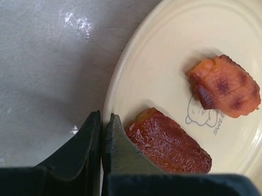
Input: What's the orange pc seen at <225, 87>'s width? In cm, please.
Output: 4.3
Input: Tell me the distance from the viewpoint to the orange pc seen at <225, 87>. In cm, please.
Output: 17.4
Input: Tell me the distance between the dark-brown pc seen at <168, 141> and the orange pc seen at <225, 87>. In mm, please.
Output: 58
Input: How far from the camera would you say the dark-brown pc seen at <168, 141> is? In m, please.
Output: 0.158
